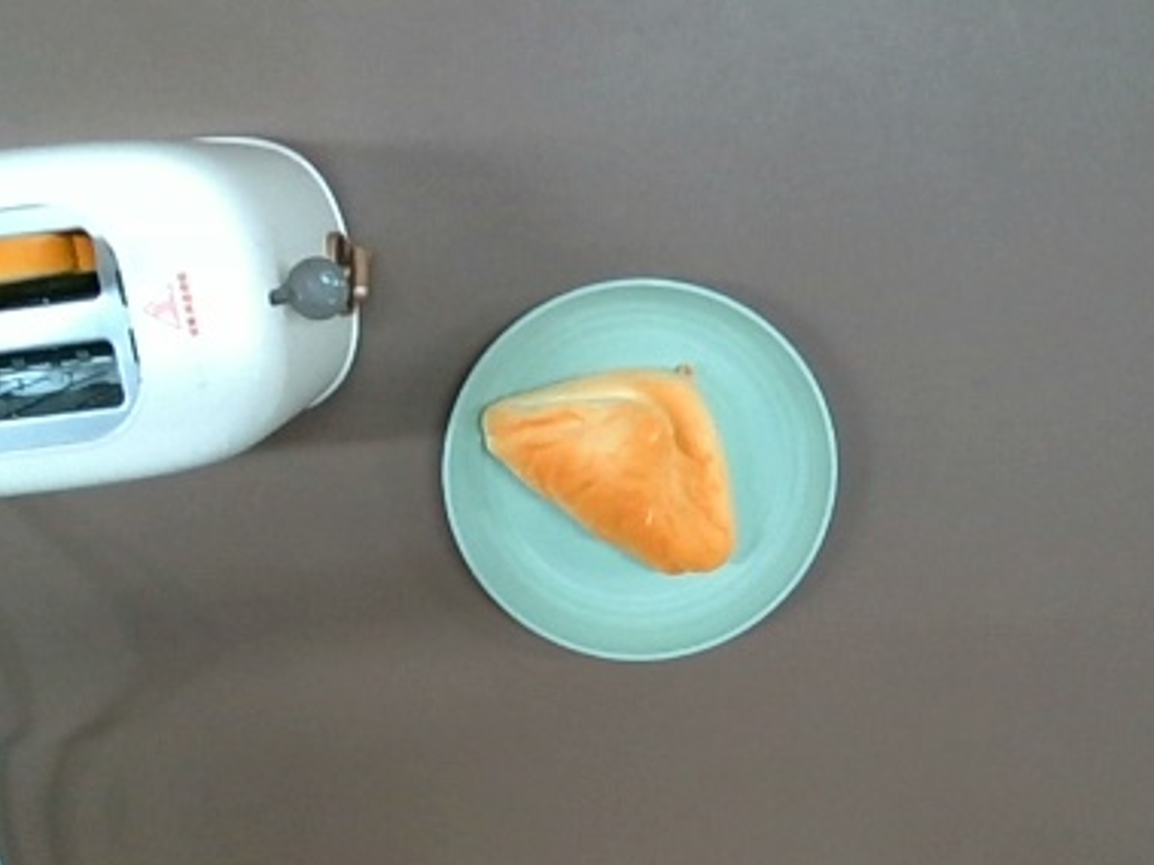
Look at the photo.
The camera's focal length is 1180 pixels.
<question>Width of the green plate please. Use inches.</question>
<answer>The green plate: about 7.9 inches.</answer>
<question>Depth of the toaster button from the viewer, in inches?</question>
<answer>17.8 inches.</answer>
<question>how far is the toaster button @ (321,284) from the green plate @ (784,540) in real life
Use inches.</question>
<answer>I get 11.0 inches.</answer>
